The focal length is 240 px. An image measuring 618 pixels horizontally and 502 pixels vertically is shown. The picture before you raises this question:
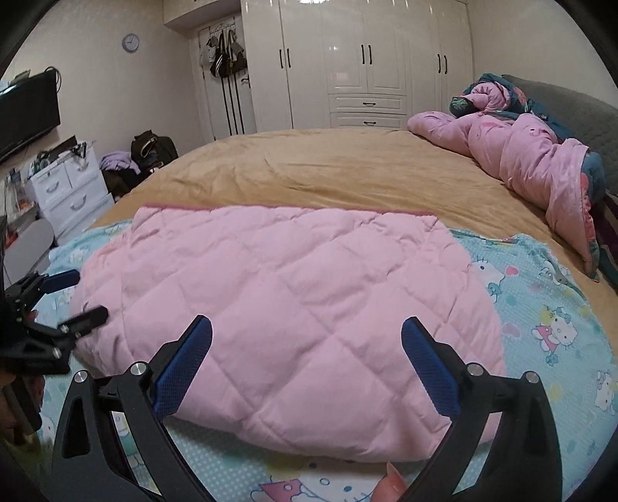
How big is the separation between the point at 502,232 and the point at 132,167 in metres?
2.08

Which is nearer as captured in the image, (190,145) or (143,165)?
(143,165)

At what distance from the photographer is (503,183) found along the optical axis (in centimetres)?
61.6

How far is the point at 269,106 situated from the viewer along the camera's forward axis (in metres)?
2.13

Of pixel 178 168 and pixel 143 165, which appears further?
pixel 143 165

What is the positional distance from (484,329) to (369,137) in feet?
4.02

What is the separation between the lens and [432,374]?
0.07 meters

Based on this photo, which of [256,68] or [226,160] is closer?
[226,160]

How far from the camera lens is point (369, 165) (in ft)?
2.39

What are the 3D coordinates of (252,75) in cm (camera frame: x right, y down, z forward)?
(-56.5, -184.9, 190.8)

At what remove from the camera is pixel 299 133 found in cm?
130.8

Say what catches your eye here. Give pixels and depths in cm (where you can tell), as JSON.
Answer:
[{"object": "printed blue sheet", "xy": [549, 321]}, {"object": "bed", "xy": [328, 166], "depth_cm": 73.5}]

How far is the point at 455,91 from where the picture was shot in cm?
168.5

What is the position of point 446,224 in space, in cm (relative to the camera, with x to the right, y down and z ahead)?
(28.2, -5.8, 41.8)

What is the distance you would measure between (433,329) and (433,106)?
104.36 inches

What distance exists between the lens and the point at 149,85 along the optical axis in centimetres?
164.1

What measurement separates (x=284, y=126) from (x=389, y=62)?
4.364ft

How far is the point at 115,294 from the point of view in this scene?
0.18 meters
